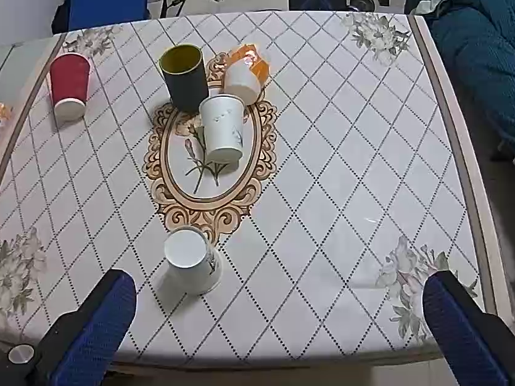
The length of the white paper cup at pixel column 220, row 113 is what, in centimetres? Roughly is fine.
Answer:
11 cm.
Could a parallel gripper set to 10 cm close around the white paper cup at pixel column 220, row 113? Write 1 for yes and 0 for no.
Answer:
1
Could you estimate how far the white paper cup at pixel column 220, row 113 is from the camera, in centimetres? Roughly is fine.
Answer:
56 cm.
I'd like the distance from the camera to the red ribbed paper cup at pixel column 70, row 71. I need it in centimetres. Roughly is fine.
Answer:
62 cm.
